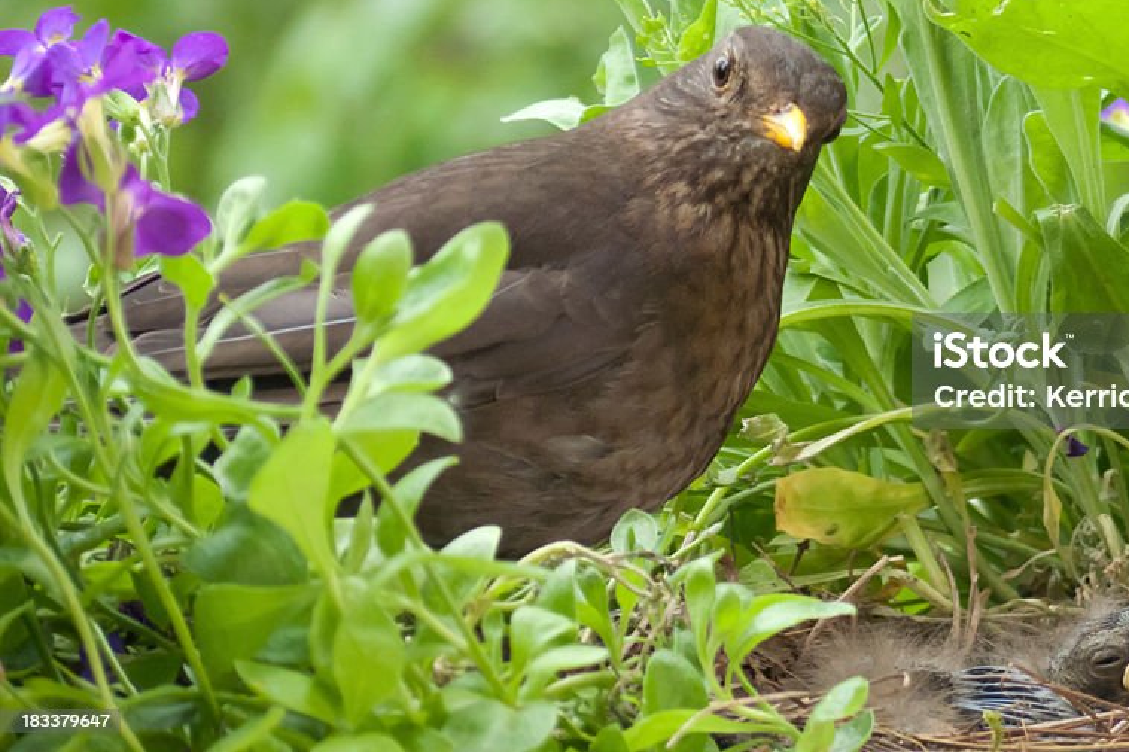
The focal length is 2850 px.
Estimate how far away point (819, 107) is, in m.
0.684
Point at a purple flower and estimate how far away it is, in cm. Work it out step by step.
Location: (137, 210)
Opposite edges: (58, 173), (200, 241)
Size in the image = sqrt((200 - 58)**2 + (241 - 173)**2) = 157 px
True size ~ 2.9 cm
Depth = focal length * true size / size in the image = 2850 * 2.9 / 157 = 52.6 cm
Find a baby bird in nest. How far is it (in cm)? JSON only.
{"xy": [1007, 669], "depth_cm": 65.3}
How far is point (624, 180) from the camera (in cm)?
71.1
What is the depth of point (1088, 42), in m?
0.630
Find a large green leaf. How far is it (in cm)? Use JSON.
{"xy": [1117, 60], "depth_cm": 63.4}
